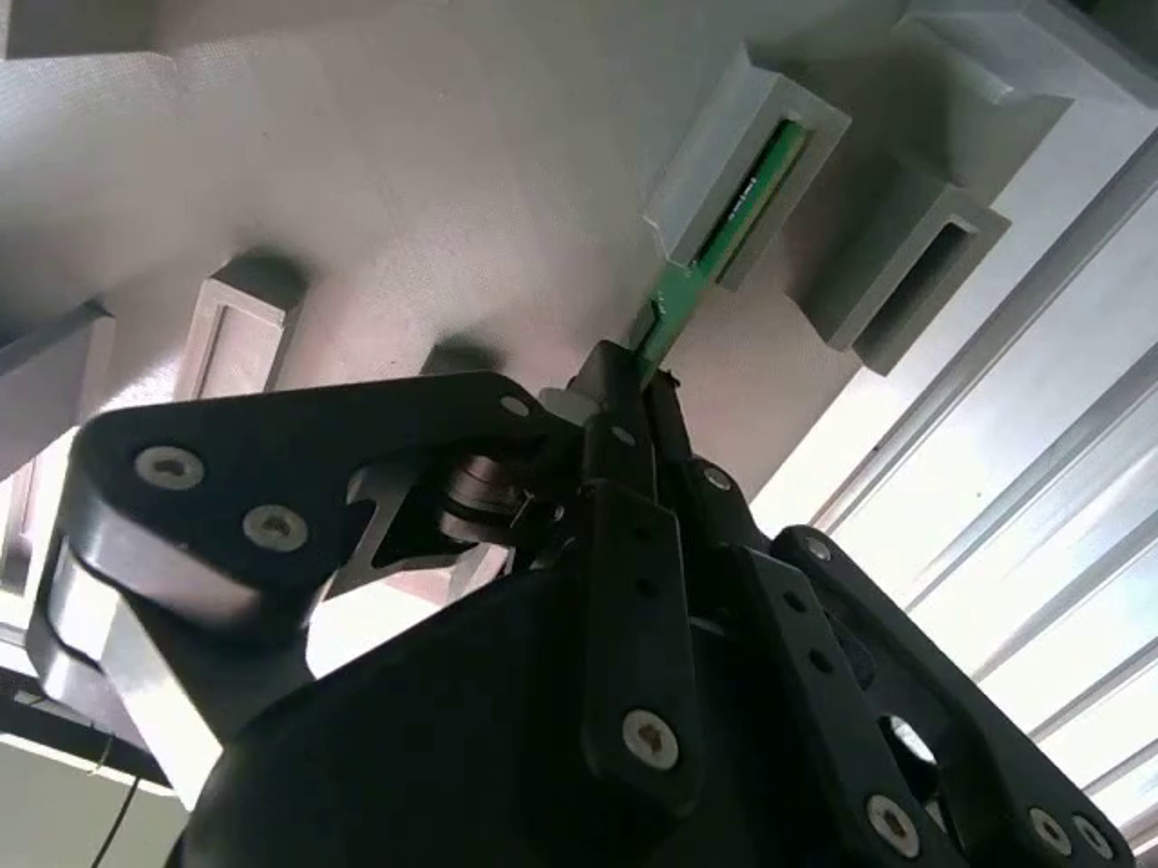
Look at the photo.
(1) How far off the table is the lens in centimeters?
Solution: The camera is at 15.3 centimeters.
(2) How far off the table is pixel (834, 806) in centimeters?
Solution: Its height is 11.4 centimeters.
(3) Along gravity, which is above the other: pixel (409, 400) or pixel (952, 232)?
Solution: It's pixel (409, 400).
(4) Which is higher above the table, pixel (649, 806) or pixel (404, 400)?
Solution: It's pixel (649, 806).
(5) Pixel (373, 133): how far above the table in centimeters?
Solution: Its height is 0.0 centimeters.
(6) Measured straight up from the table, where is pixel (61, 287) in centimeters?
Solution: Its height is 0.0 centimeters.
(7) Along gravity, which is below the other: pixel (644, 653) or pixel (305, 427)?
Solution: It's pixel (305, 427).
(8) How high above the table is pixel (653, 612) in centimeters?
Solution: Its height is 9.3 centimeters.
